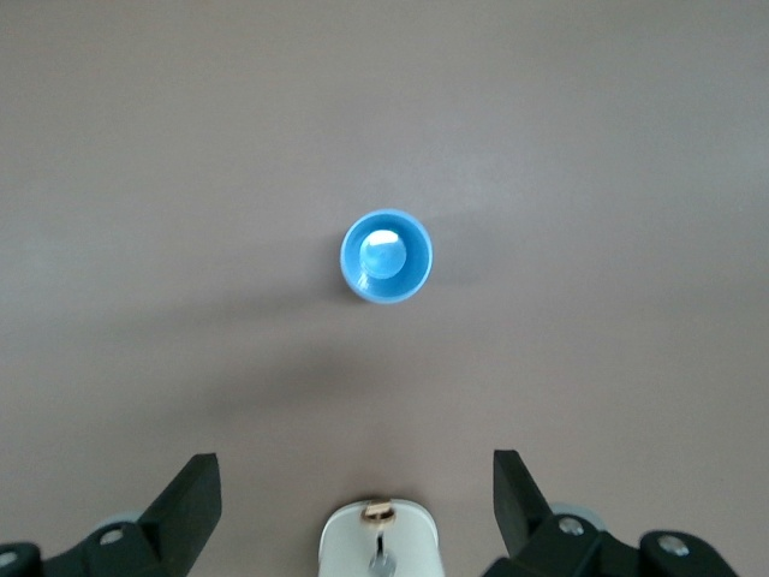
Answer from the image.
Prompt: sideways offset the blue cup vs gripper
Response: 13 mm to the right

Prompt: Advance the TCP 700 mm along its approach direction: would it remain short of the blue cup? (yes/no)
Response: no

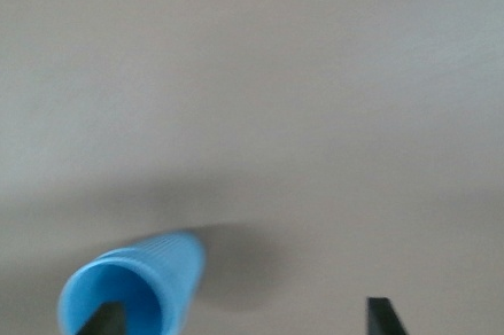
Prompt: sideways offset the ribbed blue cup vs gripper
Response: 70 mm to the left

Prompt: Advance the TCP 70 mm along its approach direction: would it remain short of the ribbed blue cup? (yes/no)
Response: yes

